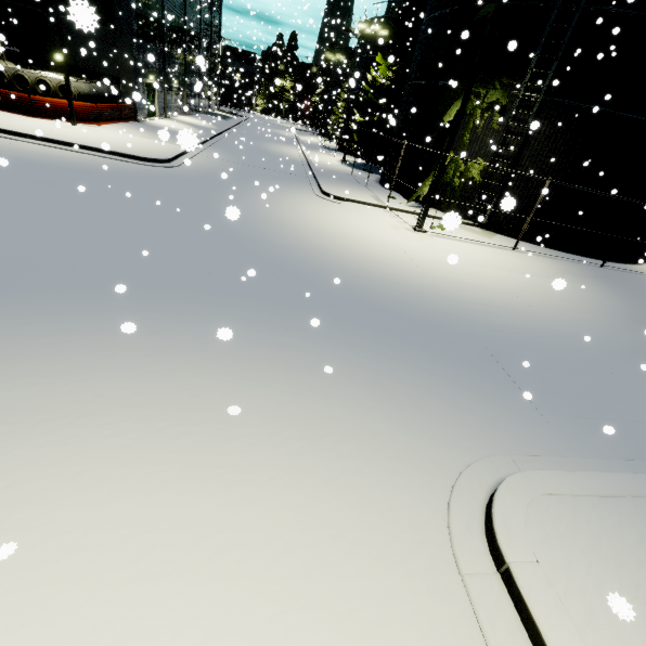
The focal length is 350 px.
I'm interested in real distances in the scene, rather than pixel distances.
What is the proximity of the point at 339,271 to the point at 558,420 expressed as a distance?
19.6 feet

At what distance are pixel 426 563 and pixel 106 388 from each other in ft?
13.9

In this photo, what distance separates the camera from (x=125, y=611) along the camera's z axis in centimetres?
264

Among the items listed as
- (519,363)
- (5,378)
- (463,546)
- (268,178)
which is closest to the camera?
(463,546)

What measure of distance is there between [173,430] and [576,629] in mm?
4342

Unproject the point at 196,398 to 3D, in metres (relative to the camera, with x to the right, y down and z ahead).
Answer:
(-1.68, 1.01, 4.63)

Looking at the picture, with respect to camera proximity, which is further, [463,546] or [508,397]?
[508,397]

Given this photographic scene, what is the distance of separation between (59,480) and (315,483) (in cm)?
256

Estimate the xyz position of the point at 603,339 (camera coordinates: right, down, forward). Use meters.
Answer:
(7.60, 0.46, 9.34)

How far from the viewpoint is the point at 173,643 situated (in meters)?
2.54

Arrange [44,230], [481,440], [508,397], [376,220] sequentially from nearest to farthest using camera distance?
[481,440], [508,397], [44,230], [376,220]

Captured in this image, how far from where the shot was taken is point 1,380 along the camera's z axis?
4.23 meters

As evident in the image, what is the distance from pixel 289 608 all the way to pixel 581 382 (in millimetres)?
7173

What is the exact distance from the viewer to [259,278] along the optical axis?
8.17m

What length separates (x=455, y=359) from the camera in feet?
22.5

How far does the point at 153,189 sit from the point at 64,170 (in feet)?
9.70

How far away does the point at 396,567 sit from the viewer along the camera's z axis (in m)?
3.31

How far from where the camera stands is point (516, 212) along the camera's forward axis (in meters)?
17.7

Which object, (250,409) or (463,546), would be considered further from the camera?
(250,409)

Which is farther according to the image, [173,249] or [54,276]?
[173,249]

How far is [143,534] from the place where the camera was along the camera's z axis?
3109mm

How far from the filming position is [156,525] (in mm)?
3199

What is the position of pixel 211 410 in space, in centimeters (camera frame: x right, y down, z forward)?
(-144, 114, 450)
